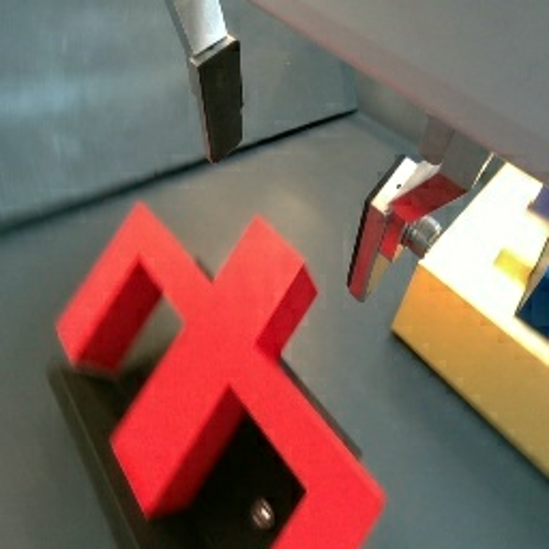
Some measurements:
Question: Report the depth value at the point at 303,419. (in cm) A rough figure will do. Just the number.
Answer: 12

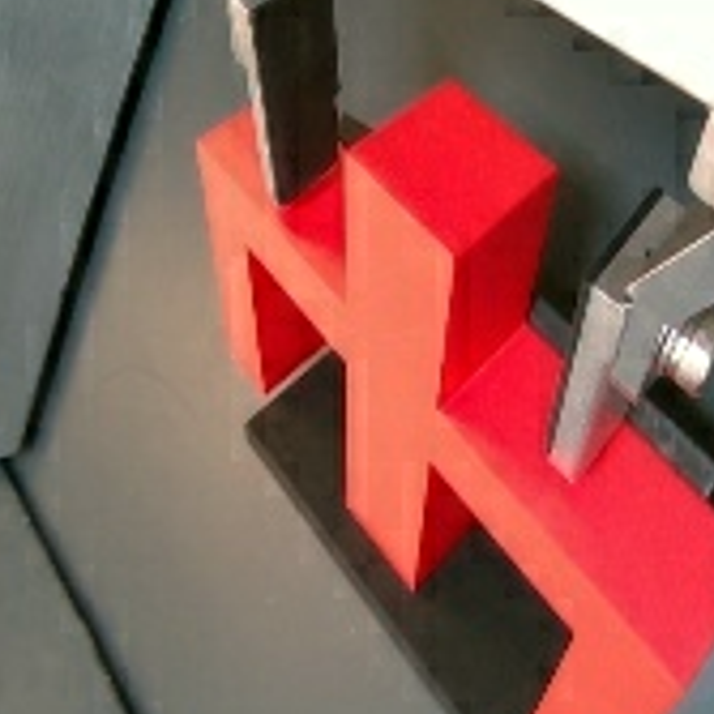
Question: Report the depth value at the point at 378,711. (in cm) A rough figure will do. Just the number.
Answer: 24

